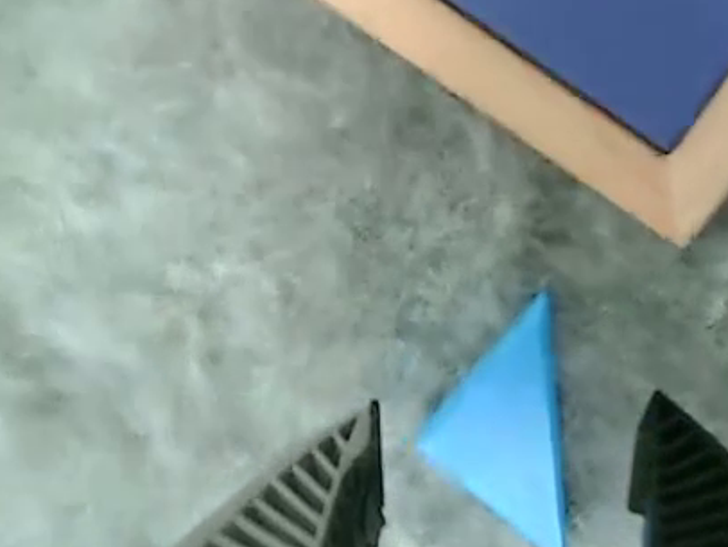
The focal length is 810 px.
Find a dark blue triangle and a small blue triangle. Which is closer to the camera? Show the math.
Dark blue triangle: at (637, 2), depth ≈ 11.7 cm
Small blue triangle: at (490, 438), depth ≈ 13.8 cm
Depths: 11.7 < 13.8
Answer: dark blue triangle
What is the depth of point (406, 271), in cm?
14.3
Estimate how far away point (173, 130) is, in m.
0.14
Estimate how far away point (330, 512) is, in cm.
10.0
